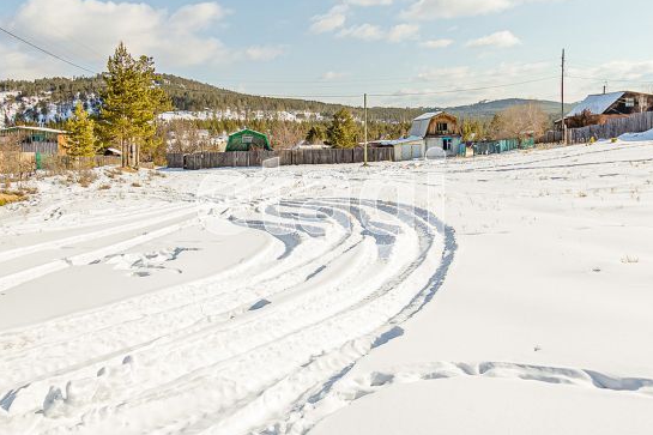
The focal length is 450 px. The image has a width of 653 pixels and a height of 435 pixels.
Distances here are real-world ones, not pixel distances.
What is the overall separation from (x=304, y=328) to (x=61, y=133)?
5960cm

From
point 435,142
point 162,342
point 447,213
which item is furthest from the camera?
point 435,142

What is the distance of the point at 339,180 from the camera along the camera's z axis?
81.3ft

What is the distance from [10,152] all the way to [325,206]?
31.2m

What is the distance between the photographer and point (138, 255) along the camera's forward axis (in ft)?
27.3

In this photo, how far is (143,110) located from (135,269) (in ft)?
123

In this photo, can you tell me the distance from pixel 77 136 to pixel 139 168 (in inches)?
236

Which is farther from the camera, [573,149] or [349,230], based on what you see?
[573,149]

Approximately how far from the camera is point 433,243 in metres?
8.68

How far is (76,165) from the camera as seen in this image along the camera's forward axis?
34.8 metres

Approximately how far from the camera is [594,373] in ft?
11.6

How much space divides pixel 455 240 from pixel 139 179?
87.9ft

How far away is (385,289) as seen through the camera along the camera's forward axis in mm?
6193

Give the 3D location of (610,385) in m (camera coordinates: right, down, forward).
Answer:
(2.06, 1.20, 3.36)

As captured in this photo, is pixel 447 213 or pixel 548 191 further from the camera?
pixel 548 191

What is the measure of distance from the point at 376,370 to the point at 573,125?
203ft

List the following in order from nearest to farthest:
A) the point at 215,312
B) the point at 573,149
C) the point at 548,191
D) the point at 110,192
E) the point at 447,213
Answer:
the point at 215,312
the point at 447,213
the point at 548,191
the point at 110,192
the point at 573,149

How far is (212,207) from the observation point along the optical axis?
1553cm

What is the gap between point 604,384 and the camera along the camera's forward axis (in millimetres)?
3381

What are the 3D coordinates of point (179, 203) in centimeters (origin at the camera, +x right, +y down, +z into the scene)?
(-572, -62, 1741)

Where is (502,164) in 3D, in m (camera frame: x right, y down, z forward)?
(10.87, -3.34, 27.52)

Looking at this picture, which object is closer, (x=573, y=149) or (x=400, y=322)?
(x=400, y=322)

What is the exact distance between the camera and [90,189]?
22.7 metres
